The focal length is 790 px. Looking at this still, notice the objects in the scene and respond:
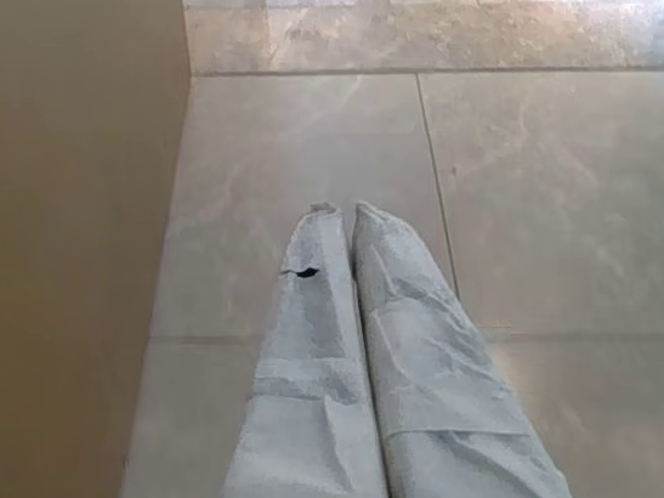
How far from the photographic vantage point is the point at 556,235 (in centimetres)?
114.5

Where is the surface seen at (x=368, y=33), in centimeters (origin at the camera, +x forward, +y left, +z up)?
(154.4, -6.6, 41.2)

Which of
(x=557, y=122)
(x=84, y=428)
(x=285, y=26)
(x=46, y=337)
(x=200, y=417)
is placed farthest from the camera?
(x=285, y=26)

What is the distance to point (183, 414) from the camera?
90.8cm

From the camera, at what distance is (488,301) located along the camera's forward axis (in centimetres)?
104.8

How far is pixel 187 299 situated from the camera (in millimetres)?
1038

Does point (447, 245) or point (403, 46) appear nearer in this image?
point (447, 245)

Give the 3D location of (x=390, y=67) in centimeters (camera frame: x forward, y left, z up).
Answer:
(145.7, -10.1, 32.7)

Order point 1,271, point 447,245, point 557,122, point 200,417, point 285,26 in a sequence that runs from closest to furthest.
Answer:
point 1,271 → point 200,417 → point 447,245 → point 557,122 → point 285,26

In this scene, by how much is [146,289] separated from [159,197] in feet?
0.50

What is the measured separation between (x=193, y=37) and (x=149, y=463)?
0.93 m

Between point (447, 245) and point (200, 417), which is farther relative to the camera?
point (447, 245)

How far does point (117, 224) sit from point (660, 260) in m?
0.73

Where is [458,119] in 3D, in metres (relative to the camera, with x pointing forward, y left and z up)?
(1.340, -0.205, 0.213)

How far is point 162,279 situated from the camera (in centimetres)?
106.2

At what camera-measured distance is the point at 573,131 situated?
1.32m

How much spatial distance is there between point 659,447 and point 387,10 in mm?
1028

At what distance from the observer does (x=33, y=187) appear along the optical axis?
0.57 m

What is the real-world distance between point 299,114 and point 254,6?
39.9cm

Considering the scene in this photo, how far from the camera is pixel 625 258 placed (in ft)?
3.65

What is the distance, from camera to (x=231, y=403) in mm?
920

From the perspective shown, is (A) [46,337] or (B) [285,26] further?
(B) [285,26]

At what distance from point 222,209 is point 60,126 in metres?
0.53
